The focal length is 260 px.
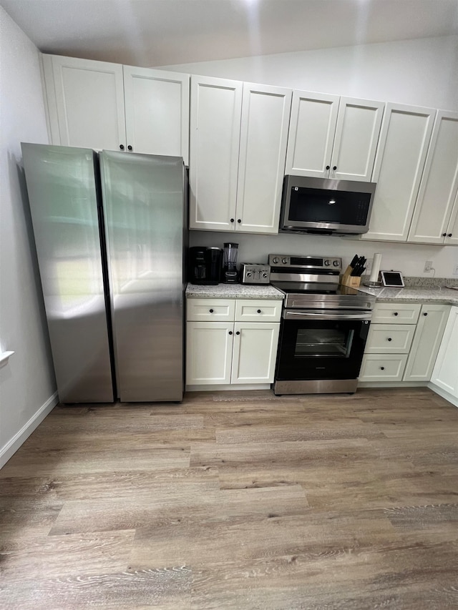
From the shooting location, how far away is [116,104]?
188 cm

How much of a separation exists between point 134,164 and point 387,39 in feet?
8.23

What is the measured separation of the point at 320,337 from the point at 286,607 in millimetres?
1664

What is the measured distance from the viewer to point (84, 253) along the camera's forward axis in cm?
173

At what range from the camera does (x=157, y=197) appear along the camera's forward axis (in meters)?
1.69

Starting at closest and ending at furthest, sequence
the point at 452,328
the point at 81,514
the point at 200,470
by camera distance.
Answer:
1. the point at 81,514
2. the point at 200,470
3. the point at 452,328

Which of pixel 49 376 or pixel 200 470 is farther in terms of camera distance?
pixel 49 376

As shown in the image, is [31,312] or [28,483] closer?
[28,483]

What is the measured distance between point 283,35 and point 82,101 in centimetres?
162

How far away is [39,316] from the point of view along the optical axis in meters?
1.88

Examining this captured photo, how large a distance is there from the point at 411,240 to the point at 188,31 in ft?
8.28

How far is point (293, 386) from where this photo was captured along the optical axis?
2307mm

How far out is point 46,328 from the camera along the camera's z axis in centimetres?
197

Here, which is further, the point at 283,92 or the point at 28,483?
the point at 283,92

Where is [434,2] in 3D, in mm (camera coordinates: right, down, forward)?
(1452, -2144, 1823)

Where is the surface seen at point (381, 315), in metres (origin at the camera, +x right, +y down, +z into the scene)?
(1.36, 0.10, 2.30)

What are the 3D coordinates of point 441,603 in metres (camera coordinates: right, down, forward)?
(0.85, 1.20, 1.03)

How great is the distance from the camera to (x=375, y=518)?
1336 millimetres

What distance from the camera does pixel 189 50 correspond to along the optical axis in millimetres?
2033

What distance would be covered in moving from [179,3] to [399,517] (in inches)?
127

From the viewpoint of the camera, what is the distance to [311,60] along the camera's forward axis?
2.26 m

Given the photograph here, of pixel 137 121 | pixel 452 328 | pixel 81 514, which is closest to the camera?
pixel 81 514

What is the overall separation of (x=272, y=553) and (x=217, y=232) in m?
2.28
